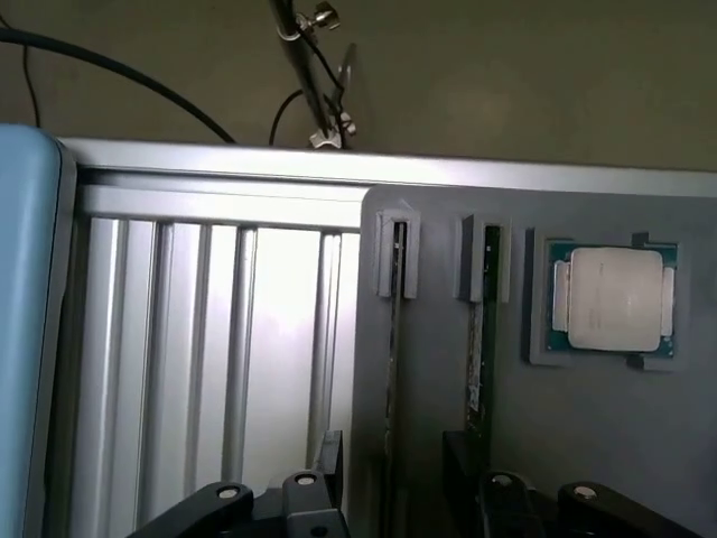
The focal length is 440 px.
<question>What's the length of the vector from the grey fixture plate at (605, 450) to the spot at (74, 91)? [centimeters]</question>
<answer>roughly 130.9 cm</answer>
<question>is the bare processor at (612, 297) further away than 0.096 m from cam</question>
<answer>yes</answer>
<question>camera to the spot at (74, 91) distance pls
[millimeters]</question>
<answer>About 1076 mm from the camera.</answer>
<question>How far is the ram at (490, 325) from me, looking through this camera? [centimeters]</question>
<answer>Approximately 17.3 cm.</answer>
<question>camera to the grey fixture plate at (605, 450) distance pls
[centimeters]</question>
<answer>Around 19.2 cm.</answer>
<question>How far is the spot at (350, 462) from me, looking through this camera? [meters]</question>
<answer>The spot at (350, 462) sits about 0.195 m away.</answer>
